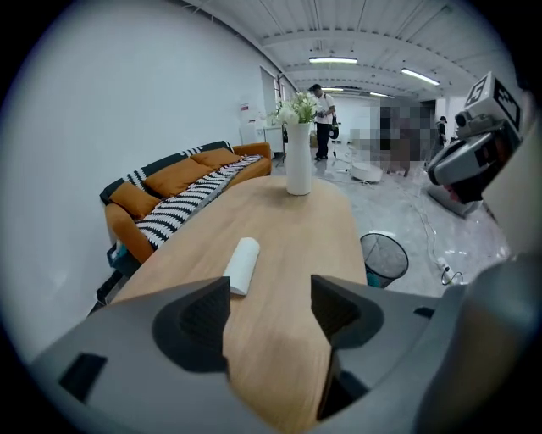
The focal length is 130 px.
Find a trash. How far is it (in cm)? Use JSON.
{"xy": [243, 265], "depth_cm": 21.2}
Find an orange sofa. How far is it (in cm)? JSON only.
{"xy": [179, 191], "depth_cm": 79.4}
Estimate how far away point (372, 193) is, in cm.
133.1
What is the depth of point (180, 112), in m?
0.955
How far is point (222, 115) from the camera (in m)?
1.493
